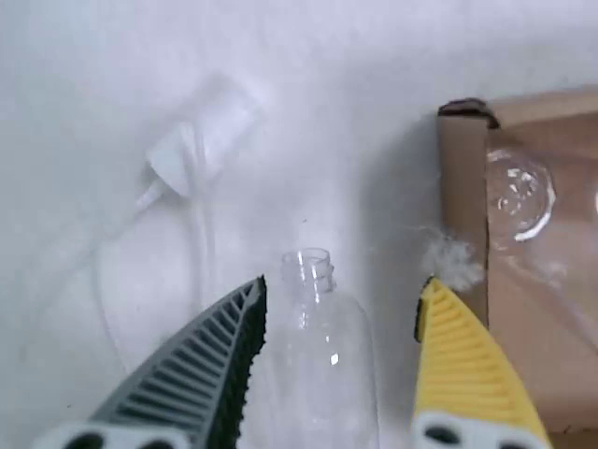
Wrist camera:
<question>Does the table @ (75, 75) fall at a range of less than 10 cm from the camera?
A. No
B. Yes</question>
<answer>A. No</answer>
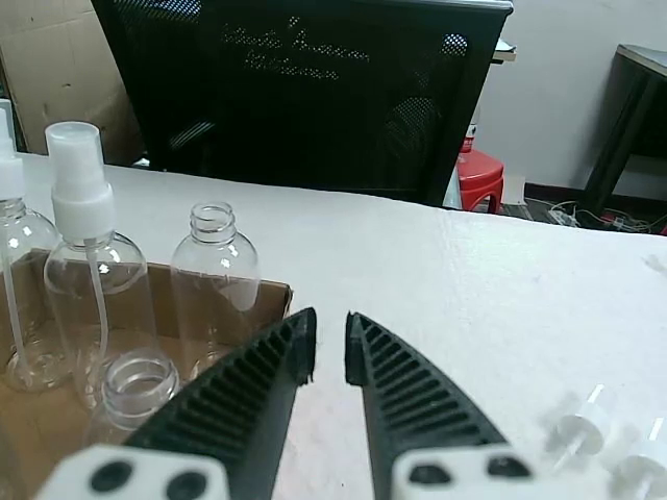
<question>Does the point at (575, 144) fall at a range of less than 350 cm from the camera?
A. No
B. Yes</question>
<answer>B. Yes</answer>
